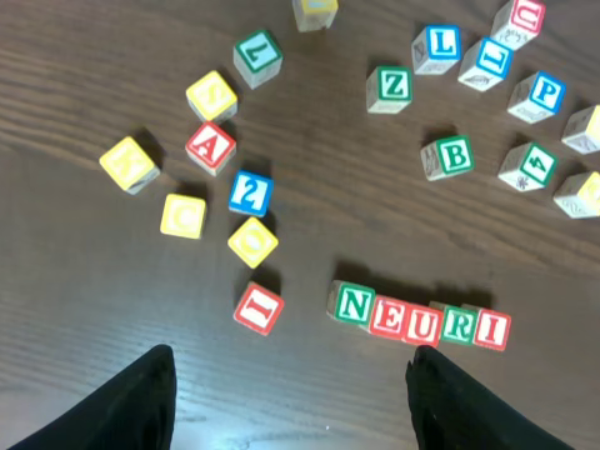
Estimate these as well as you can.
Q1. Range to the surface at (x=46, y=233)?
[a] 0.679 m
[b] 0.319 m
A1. [b] 0.319 m

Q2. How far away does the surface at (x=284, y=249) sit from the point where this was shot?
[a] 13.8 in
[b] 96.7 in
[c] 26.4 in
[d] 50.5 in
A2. [a] 13.8 in

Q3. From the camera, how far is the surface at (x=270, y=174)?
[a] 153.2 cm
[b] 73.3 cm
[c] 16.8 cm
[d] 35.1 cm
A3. [d] 35.1 cm

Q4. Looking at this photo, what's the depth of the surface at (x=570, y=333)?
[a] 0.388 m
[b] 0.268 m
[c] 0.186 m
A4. [a] 0.388 m

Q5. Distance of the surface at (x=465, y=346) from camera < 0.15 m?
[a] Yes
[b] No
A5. [b] No

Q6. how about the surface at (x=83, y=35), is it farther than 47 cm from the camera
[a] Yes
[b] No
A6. [b] No

